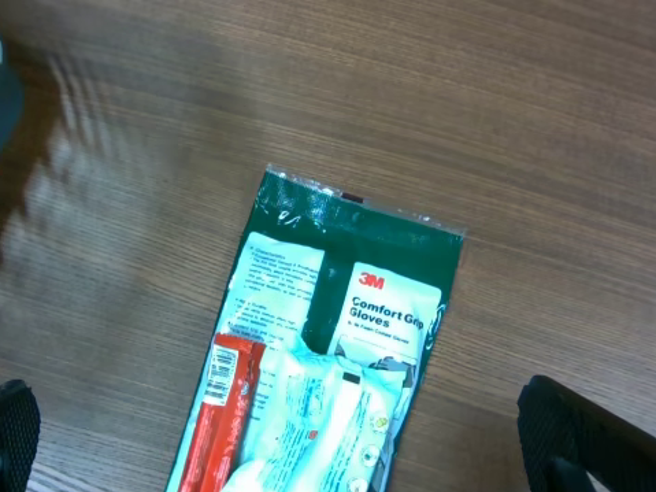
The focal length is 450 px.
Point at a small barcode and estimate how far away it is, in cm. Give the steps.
Position in the image: (222, 365)
Edge pixels: (214, 405), (226, 348)
Apparent size = √((226 − 214)² + (405 − 348)²) = 58 px
Physical size ≈ 3.2 cm
Depth = focal length × physical size / apparent size = 450 × 3.2 / 58 = 24.8 cm
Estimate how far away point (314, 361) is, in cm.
25.9
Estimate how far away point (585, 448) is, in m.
0.074
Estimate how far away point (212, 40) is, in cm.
32.3
